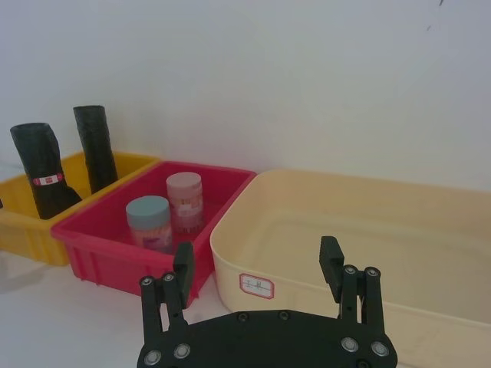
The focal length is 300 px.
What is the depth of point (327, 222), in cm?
46.7
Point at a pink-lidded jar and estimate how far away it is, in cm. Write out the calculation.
Position in the image: (185, 189)
Edge pixels: (183, 172), (188, 232)
Size in pixels = sqrt((188 - 183)^2 + (232 - 172)^2) = 60 px
True size ≈ 8.7 cm
Distance from the camera = focal length * true size / size in pixels = 300 * 8.7 / 60 = 43.5 cm
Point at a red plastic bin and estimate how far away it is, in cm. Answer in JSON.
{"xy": [104, 257], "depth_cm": 32.2}
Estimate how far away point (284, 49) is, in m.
0.416
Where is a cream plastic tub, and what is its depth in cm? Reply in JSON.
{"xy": [425, 234], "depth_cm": 43.2}
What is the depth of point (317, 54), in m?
0.406
